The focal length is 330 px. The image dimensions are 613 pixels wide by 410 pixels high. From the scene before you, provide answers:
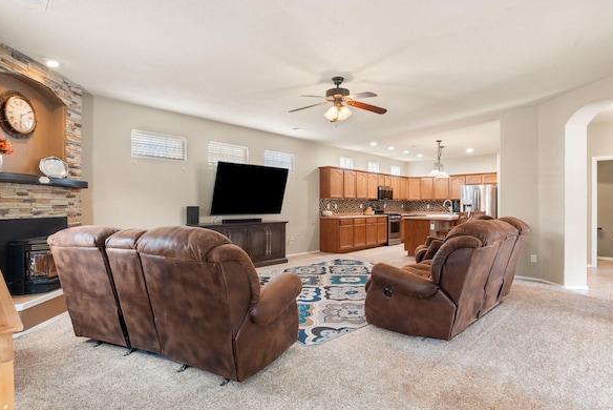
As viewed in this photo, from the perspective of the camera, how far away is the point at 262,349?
2.31 meters

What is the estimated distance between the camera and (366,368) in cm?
246

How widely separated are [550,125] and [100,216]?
22.5ft

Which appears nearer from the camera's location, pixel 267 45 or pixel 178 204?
pixel 267 45

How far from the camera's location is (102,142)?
477 cm

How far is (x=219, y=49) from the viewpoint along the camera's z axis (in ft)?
10.9

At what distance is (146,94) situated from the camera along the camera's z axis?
4.63 m

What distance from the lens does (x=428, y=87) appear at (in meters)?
4.41

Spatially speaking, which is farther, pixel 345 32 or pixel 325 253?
pixel 325 253

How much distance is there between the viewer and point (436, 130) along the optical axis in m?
6.94

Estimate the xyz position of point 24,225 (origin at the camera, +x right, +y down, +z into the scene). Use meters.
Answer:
(-3.10, 0.23, 3.53)

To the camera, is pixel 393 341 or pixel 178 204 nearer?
pixel 393 341

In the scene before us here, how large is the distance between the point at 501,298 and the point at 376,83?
3087 millimetres

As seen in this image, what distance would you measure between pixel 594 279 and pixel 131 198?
746cm

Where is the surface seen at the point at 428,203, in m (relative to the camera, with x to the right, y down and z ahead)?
(4.26, -0.05, 11.62)

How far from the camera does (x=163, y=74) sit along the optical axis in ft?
12.9

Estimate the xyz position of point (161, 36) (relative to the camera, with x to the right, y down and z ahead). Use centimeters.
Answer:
(-137, -158, 305)

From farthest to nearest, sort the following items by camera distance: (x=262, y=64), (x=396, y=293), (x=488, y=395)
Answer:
1. (x=262, y=64)
2. (x=396, y=293)
3. (x=488, y=395)

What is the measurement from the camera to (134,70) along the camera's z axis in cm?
383

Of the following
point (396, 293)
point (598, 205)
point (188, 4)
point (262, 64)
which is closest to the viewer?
point (188, 4)

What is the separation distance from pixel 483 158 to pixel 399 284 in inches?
353

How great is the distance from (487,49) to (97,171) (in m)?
5.18

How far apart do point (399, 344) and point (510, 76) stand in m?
3.40
